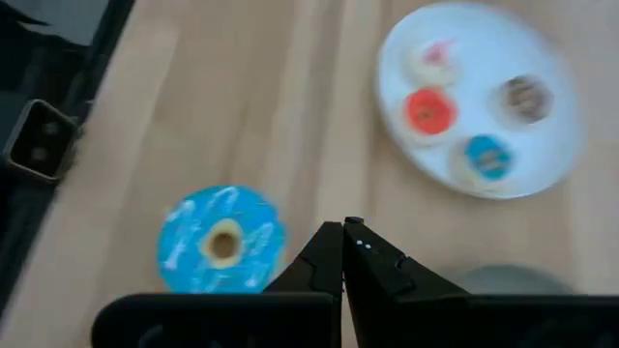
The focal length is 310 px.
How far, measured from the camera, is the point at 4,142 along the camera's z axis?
0.557 ft

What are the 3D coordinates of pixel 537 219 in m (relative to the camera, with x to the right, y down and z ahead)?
(0.204, 0.040, 0.279)

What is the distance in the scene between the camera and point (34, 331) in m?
0.186

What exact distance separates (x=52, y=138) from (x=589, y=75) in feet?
1.694

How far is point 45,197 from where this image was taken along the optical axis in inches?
8.19

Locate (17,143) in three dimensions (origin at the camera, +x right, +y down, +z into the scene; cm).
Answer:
(-16.7, -1.8, 17.5)

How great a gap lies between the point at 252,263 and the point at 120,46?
0.209 metres

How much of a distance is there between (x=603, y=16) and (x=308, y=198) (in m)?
0.455

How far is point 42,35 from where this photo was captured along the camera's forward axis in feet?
0.800

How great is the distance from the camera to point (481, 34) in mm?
317

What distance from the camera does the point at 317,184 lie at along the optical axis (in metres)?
0.250

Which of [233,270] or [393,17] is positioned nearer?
[233,270]

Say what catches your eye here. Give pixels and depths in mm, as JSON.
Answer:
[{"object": "white plate", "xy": [556, 159], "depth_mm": 281}]

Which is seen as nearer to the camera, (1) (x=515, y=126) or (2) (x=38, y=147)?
(2) (x=38, y=147)

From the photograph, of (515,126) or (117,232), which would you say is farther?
(515,126)

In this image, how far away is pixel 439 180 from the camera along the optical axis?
0.258m

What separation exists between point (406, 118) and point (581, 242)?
0.198 meters

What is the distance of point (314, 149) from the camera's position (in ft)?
0.848
